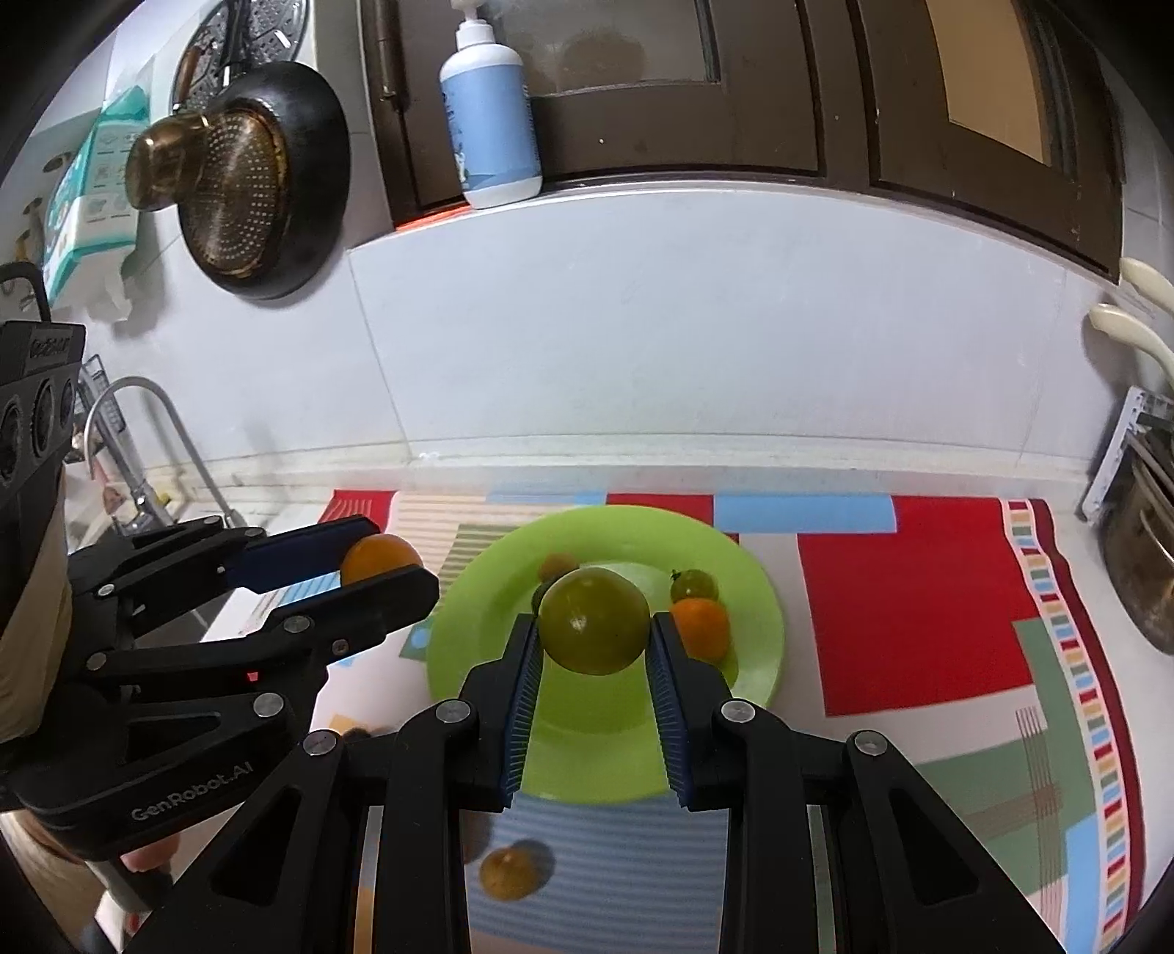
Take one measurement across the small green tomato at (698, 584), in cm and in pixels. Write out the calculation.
Physical size ≈ 2.9 cm
Endpoints: (671, 586), (716, 583)
Size in pixels = √((716 - 671)² + (586 - 583)²) = 45 px
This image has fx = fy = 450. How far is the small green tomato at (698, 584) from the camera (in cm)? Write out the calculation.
Depth = focal length · physical size / size in pixels = 450 · 2.9 / 45 = 29.0 cm
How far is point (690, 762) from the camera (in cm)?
6.7
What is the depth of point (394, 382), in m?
0.355
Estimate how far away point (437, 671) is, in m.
0.250
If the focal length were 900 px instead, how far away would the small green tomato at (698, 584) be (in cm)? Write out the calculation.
Depth = focal length · physical size / size in pixels = 900 · 2.9 / 45 = 58.0 cm
